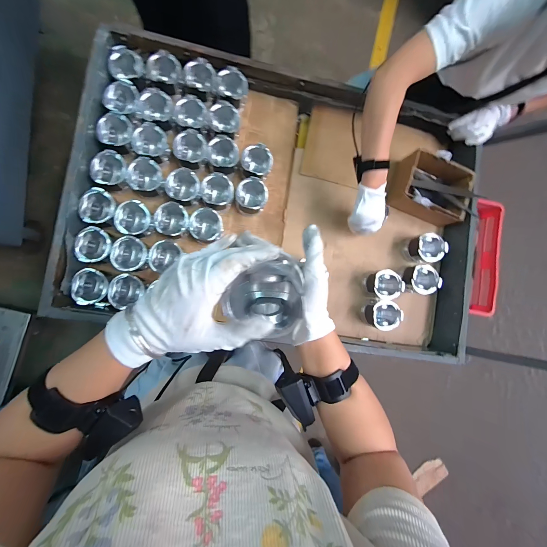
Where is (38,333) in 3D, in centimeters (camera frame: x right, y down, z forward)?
(-96.8, 24.8, 110.8)

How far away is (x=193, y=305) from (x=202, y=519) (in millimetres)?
165

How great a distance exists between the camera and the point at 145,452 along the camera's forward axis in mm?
240

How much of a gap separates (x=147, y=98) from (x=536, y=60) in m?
0.91

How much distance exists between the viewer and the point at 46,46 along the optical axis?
1.12 metres

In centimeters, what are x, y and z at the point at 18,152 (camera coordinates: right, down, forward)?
(-97.3, -46.3, 102.7)

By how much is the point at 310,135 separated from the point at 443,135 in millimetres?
436

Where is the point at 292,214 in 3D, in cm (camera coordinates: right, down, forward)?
(5.7, -17.8, 81.2)

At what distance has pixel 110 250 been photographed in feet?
2.16

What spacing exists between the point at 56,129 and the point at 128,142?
92.8cm

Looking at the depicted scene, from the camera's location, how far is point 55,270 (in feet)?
2.01

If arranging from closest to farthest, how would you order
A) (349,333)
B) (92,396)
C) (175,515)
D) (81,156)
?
(175,515) < (92,396) < (81,156) < (349,333)

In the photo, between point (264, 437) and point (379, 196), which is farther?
point (379, 196)

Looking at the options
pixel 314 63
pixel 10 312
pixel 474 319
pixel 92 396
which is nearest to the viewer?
pixel 92 396

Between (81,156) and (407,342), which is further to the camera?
(407,342)

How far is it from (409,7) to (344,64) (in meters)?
1.12

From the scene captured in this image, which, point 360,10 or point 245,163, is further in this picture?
point 360,10

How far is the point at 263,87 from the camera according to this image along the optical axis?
78.5 cm

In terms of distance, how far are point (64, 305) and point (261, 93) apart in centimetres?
78.5

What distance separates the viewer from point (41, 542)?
0.18 metres

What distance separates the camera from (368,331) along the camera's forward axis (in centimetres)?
83.2

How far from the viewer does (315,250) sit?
0.33 meters

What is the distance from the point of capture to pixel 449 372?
5.500ft
